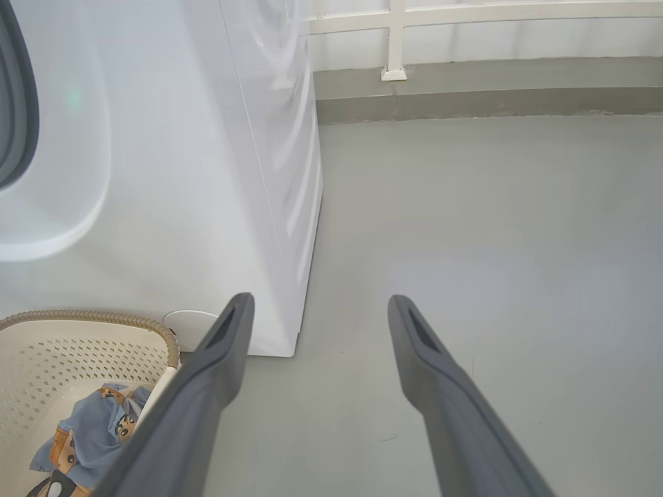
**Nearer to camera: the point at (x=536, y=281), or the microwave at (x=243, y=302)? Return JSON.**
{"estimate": null}

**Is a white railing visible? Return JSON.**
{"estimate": true}

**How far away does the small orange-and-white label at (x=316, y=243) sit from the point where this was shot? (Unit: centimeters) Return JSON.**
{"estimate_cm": null}

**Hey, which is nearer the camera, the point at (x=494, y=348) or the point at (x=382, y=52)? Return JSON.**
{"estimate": "point at (x=494, y=348)"}

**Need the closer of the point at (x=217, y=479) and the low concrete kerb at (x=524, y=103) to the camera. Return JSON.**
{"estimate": "point at (x=217, y=479)"}

